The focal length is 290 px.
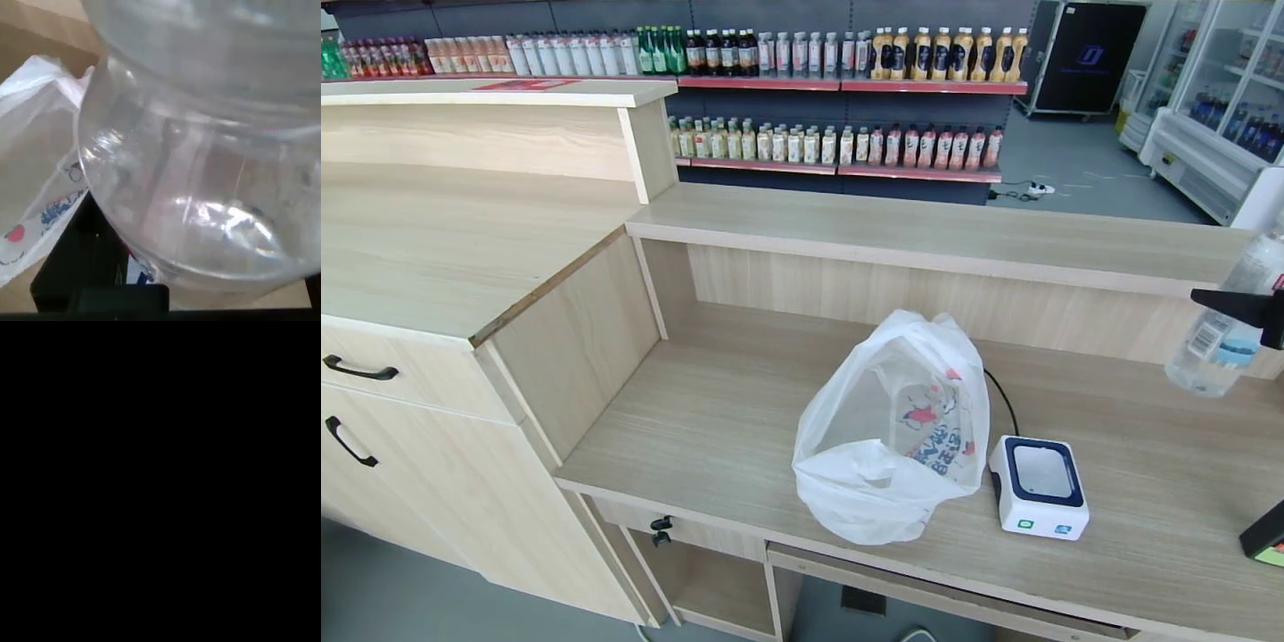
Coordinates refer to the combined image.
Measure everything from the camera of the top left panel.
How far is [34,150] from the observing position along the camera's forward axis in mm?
531

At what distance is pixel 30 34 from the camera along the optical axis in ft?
2.22

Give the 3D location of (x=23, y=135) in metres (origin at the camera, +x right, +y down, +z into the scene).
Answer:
(-0.245, -0.046, 0.539)

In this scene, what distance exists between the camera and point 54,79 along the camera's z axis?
433 mm

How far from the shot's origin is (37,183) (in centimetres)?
50.3

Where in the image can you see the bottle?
[243, 170]

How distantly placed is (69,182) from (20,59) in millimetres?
337

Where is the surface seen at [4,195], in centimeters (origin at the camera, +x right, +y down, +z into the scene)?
(-25.8, 5.7, 50.1)

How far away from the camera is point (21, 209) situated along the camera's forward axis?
481mm

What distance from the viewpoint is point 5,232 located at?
1.524 ft

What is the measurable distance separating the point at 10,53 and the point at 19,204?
1.211 ft

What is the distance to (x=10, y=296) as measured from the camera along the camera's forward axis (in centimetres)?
43.3

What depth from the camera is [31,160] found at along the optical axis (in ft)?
1.72
